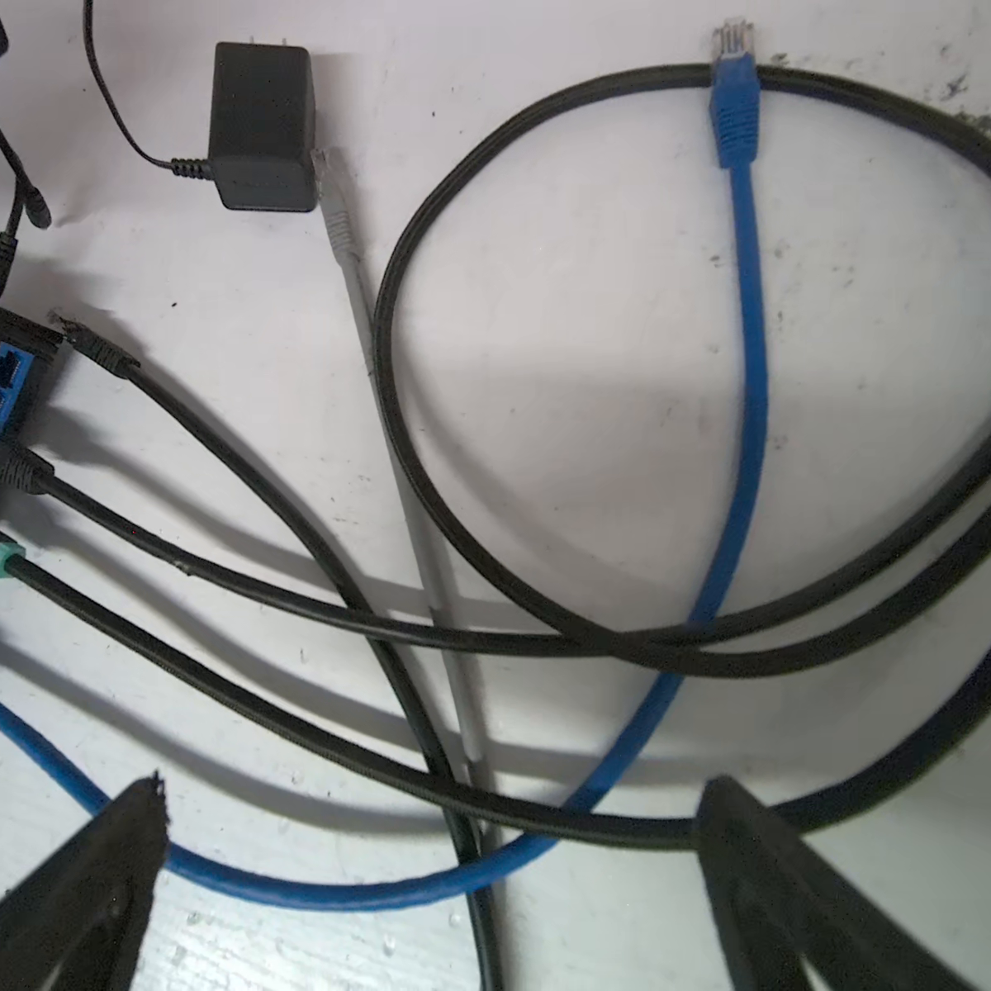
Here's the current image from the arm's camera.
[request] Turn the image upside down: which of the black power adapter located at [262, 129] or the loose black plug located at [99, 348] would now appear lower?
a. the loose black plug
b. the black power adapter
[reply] b
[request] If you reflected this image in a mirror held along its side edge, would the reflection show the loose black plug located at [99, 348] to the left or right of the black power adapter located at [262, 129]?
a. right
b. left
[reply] a
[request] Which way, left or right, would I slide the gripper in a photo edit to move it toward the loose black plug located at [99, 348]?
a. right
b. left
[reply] b
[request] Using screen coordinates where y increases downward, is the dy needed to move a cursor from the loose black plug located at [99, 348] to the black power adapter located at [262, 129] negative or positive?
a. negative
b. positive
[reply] a
